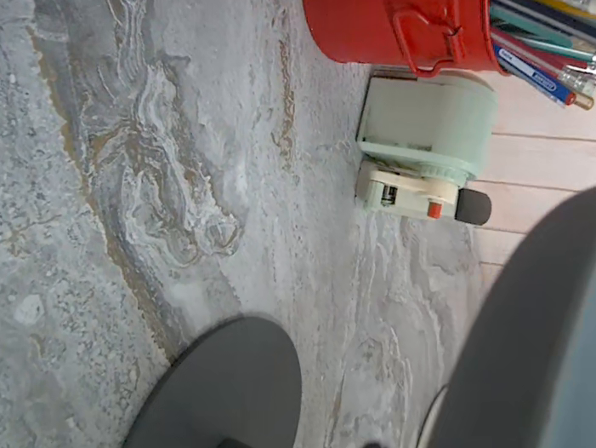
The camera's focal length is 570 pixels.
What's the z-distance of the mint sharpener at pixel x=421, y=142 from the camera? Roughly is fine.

~36 cm

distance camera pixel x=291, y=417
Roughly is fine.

~39 cm

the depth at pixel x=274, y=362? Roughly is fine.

~36 cm

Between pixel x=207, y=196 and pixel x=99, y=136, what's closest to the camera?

pixel x=99, y=136

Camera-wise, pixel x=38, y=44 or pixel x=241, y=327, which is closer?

pixel x=38, y=44

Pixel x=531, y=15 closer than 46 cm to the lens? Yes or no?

yes

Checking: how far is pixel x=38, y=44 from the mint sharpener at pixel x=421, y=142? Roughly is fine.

~22 cm

